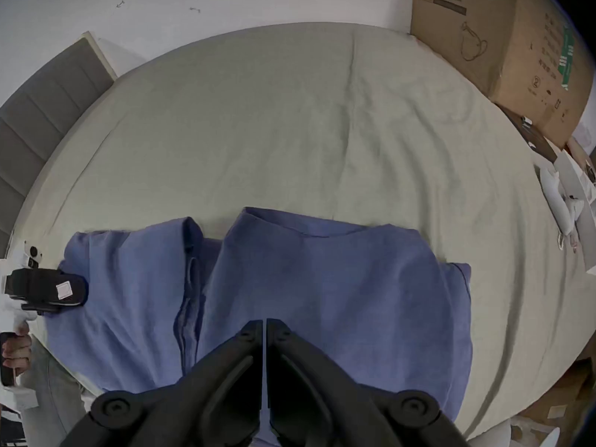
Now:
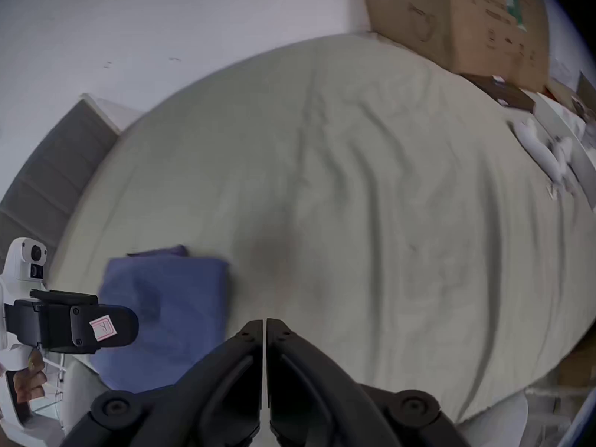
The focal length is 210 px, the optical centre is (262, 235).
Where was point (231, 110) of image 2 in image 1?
[254, 68]
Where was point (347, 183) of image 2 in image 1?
[397, 179]
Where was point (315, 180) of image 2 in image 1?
[362, 167]
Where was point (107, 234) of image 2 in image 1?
[82, 186]
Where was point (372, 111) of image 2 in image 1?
[418, 110]
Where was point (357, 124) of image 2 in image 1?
[405, 118]
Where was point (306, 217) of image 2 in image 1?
[351, 209]
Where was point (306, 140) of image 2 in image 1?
[349, 118]
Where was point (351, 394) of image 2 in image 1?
on the gripper
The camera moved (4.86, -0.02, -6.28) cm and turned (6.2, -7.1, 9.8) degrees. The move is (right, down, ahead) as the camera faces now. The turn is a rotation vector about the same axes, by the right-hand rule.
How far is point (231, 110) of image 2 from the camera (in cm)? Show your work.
In image 1: (254, 68)
Lens distortion: too large to triangulate
Estimated depth ≈ 45.6 cm
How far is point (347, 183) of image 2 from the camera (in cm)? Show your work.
In image 1: (397, 179)
Lens distortion: too large to triangulate
Estimated depth ≈ 23.3 cm
